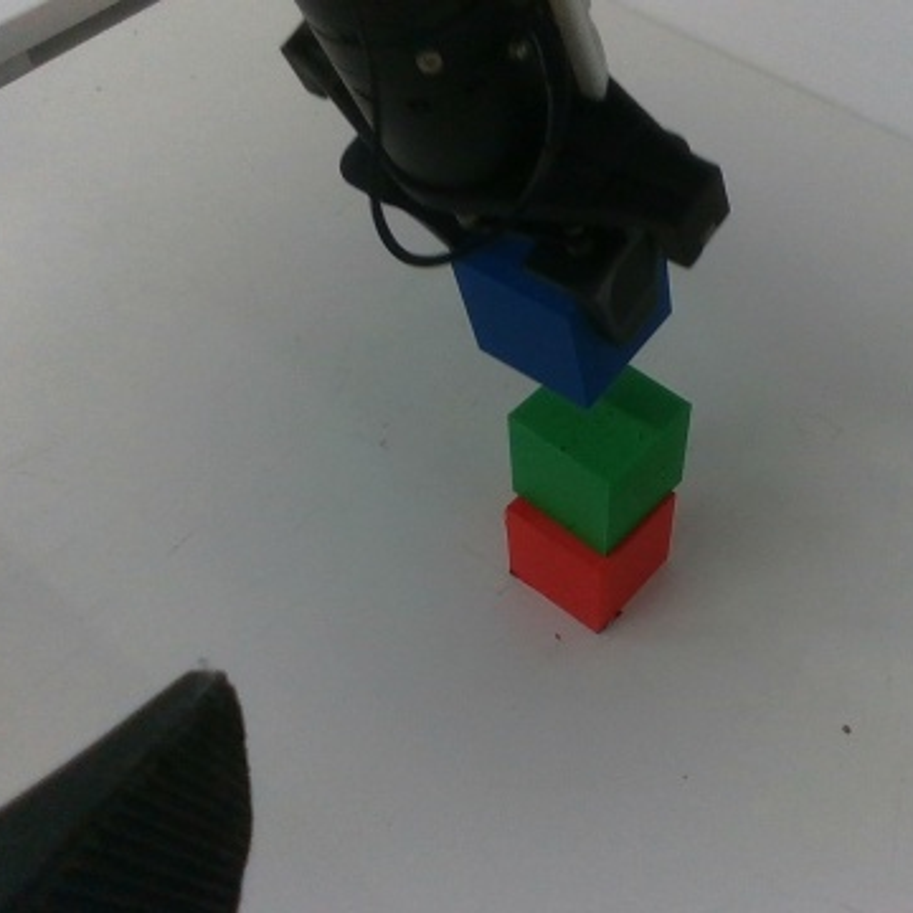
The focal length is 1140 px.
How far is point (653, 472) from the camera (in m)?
0.42
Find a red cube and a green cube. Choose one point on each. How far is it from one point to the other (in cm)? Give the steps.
Red cube: at (589, 582), depth ≈ 45.0 cm
Green cube: at (599, 457), depth ≈ 40.2 cm
Offset across the image ≈ 4.9 cm
Depth offset = 45.0 - 40.2 = 4.8 cm
Straight-line distance = √(offset across the image² + depth offset²) = √(4.9² + 4.8²) = 6.9 cm
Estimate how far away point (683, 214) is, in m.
0.28
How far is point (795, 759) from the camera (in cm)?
44.4
